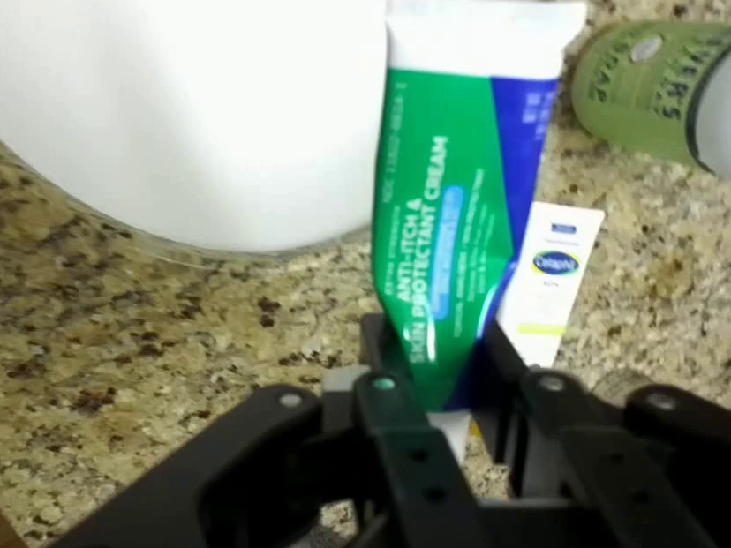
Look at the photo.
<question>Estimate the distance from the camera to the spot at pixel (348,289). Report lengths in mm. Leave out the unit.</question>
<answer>399</answer>
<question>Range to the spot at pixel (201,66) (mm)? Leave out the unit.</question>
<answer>328</answer>
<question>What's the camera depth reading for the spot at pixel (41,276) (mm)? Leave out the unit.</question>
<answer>340</answer>
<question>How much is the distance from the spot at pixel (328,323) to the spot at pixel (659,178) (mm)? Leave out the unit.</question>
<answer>222</answer>
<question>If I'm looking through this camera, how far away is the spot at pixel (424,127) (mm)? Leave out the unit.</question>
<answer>133</answer>
